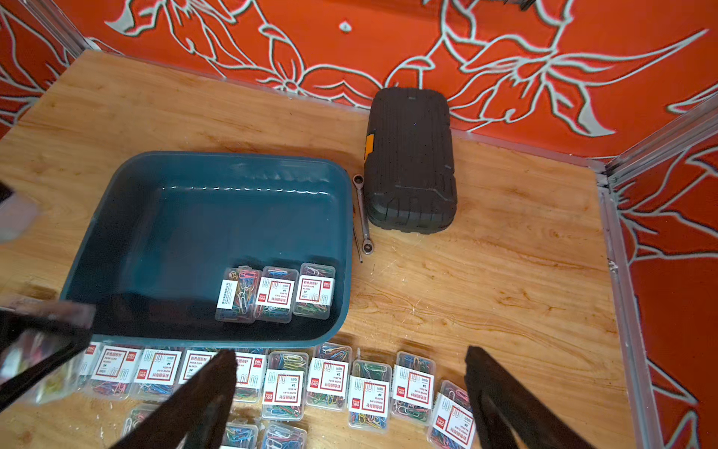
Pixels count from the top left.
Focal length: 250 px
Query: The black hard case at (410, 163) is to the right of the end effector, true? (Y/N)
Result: Y
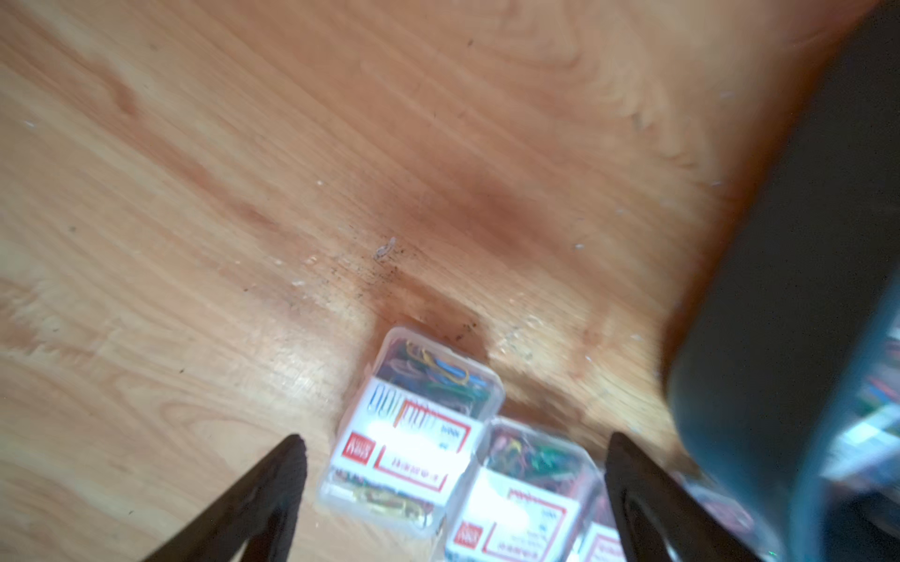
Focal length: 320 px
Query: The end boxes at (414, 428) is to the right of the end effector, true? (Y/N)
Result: N
